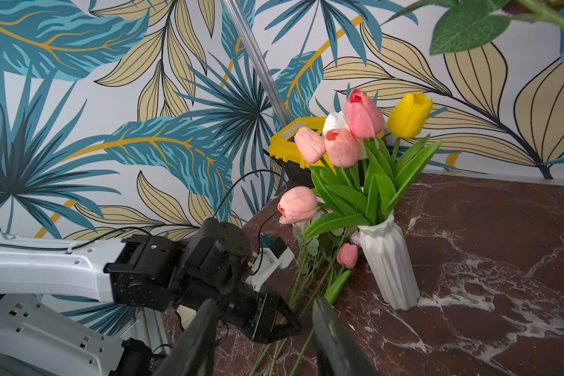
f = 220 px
- Which edge of the image, right or left, is the gripper closer to than the coral-pink fabric tulip at <365, 118> is?
- left
- If sunlight bounced off a mirror at the pink tulip at <309, 142> and landed on the yellow tulip at <412, 111>, which way in the frame would the reflected light travel, right or left?
- right
- When the wrist drifts right in the image from above the pink tulip at <309, 142>, is it going toward or away from the yellow tulip at <412, 111>?
- toward
- Swiping the coral-pink fabric tulip at <365, 118> away from the gripper: right or left, from the camera's view?
- right
- To focus on the bloom at <347, 254> instead of the pink tulip at <309, 142>, should a photographer set the lens nearer or farther?
- farther
